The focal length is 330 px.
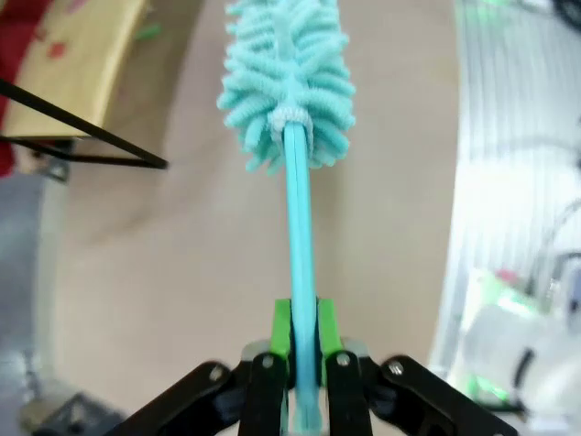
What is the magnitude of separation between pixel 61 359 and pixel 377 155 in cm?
61.7

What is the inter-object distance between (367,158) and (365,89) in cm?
9.8

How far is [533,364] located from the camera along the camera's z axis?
29.7 cm

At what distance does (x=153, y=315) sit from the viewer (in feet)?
1.43

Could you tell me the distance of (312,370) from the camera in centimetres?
12.1

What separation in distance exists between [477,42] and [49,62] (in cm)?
74.9

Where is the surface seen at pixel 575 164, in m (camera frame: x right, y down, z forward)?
(0.587, -0.114, 0.499)

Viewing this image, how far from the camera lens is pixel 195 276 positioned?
431 millimetres

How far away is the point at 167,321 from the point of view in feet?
1.42

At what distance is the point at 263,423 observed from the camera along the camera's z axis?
0.250 ft

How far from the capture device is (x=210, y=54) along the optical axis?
17.91 inches

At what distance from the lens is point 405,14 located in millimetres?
423

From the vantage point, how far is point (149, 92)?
465mm

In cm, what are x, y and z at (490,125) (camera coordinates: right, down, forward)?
(37.5, -17.5, 53.1)

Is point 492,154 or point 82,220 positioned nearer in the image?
point 82,220

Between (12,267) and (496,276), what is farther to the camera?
(12,267)

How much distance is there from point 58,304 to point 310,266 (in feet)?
1.77

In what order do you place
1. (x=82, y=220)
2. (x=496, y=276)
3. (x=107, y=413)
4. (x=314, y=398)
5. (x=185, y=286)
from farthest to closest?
1. (x=107, y=413)
2. (x=496, y=276)
3. (x=82, y=220)
4. (x=185, y=286)
5. (x=314, y=398)

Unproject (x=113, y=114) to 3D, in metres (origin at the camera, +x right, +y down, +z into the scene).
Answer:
(-0.289, -0.169, 0.472)

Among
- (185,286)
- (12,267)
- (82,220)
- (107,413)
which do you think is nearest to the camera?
(185,286)

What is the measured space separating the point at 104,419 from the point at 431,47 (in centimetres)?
189.3

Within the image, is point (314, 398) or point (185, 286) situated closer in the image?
point (314, 398)

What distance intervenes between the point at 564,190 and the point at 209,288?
674 millimetres
